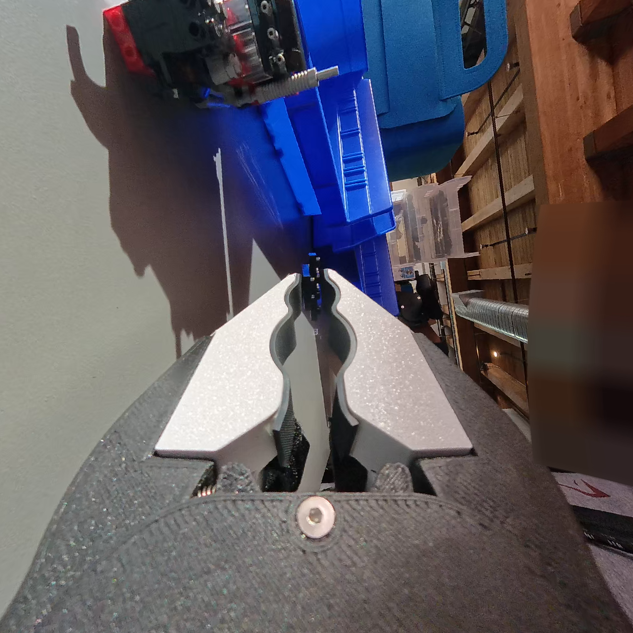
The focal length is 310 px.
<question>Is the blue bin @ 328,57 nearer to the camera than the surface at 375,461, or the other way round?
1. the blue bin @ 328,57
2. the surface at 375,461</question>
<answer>2</answer>
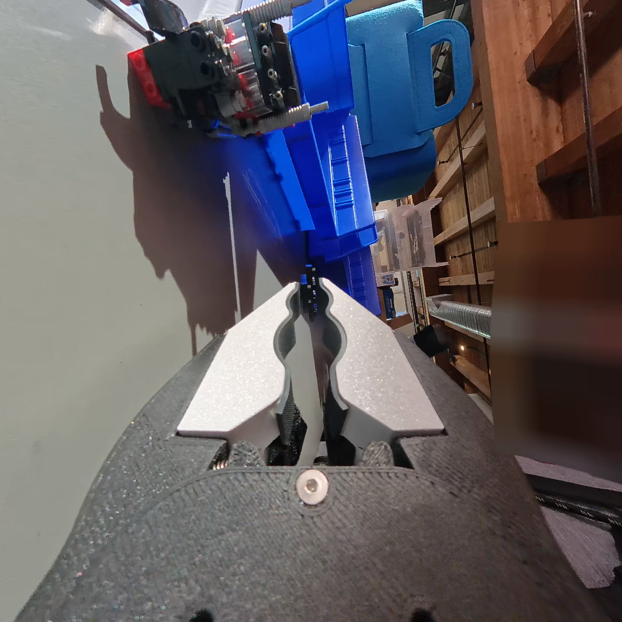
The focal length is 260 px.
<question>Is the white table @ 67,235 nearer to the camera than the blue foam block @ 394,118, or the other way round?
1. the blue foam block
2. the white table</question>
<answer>2</answer>
